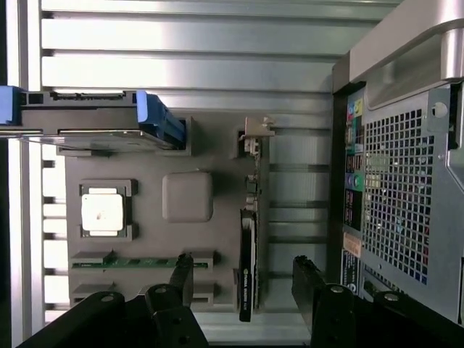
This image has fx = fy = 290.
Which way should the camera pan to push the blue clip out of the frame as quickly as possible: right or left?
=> right
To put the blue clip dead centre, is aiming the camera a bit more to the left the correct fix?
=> yes
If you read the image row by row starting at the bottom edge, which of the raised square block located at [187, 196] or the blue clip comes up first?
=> the raised square block
